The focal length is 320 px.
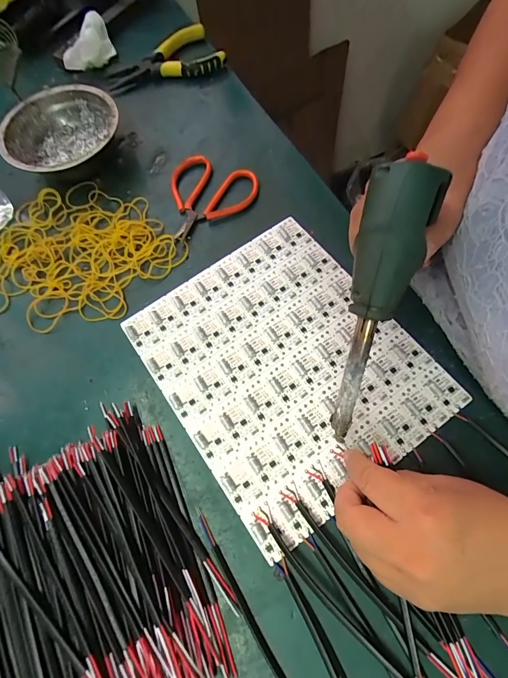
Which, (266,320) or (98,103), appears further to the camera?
(98,103)

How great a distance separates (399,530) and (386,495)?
0.02 metres

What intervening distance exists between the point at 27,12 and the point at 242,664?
29.31 inches

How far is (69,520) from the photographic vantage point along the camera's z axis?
22.4 centimetres

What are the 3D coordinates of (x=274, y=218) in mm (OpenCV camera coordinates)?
(22, -122, 337)

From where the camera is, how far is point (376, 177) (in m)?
0.19

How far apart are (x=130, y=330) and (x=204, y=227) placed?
0.440 ft

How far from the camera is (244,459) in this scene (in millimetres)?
253

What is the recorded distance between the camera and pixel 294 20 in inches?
26.09

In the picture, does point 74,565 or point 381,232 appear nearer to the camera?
point 381,232

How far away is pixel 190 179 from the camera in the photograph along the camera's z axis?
0.37 metres

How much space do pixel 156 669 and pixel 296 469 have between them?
146 millimetres

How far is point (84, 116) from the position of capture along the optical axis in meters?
0.38

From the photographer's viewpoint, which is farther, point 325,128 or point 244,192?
point 325,128

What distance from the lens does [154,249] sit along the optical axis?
327 mm

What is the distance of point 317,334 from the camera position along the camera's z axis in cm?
28.9

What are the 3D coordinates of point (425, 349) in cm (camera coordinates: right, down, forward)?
(14.8, 1.0, 27.7)

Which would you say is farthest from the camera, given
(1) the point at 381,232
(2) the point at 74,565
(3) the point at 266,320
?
(3) the point at 266,320

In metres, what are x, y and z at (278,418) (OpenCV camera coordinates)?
(0.020, 0.067, 0.263)

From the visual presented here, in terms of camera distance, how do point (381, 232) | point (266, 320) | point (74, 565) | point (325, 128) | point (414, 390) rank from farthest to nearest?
point (325, 128) → point (266, 320) → point (414, 390) → point (74, 565) → point (381, 232)

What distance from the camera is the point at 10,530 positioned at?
21.9 cm

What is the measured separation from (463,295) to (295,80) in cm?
70.4

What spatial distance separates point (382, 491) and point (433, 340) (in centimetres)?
15.4
